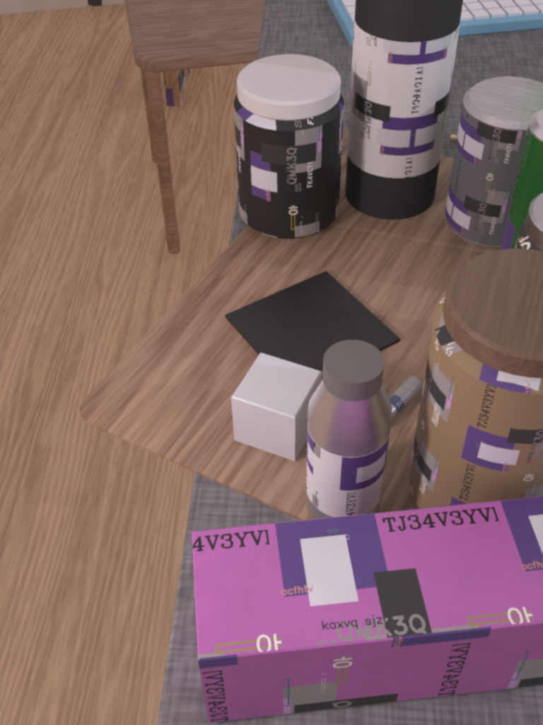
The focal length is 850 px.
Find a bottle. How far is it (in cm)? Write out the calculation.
Position in the image: (348, 432)
Edge pixels: (307, 428), (390, 431)
Size in the image = √((390 − 307)² + (431 − 428)²) = 83 px
Actual size ≈ 4.3 cm
Depth = focal length × actual size / size in the image = 850 × 4.3 / 83 = 44.0 cm
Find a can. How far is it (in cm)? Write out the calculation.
Position in the image: (489, 156)
Edge pixels: (462, 238), (510, 77)
Size in the image = √((510 − 462)² + (238 − 77)²) = 168 px
Actual size ≈ 12.4 cm
Depth = focal length × actual size / size in the image = 850 × 12.4 / 168 = 62.7 cm
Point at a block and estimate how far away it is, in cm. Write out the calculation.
Position in the image: (274, 406)
Edge pixels: (259, 448), (286, 361)
Size in the image = √((286 − 259)² + (448 − 361)²) = 91 px
Actual size ≈ 5.7 cm
Depth = focal length × actual size / size in the image = 850 × 5.7 / 91 = 53.2 cm
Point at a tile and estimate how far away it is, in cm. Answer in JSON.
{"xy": [309, 322], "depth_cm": 60.6}
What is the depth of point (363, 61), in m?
0.616
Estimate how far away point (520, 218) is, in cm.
58.1
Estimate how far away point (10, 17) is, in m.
2.793
